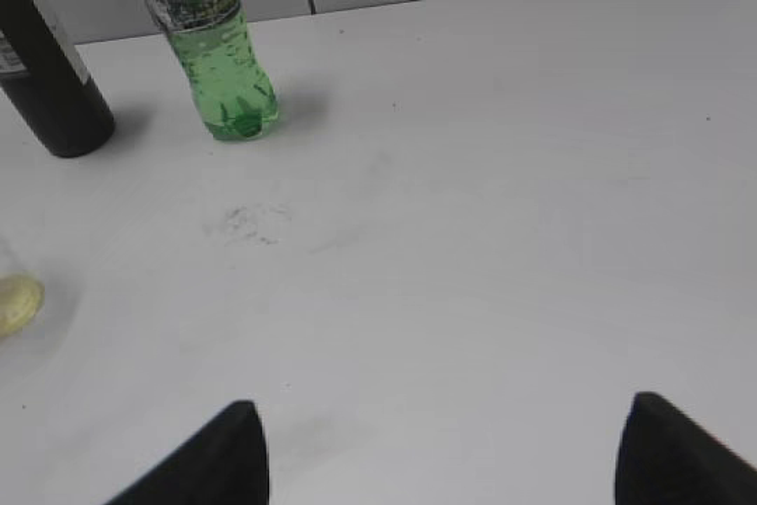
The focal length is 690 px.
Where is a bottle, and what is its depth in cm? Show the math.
Pixel: (45, 77)
Edge pixels: (10, 97), (79, 56)
Apparent size = sqrt((79 - 10)^2 + (97 - 56)^2) = 80 px
True size ≈ 5.7 cm
Depth = focal length * true size / apparent size = 690 * 5.7 / 80 = 49.2 cm
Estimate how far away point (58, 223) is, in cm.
50.5
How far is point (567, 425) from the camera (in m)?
0.37
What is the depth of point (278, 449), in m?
0.37
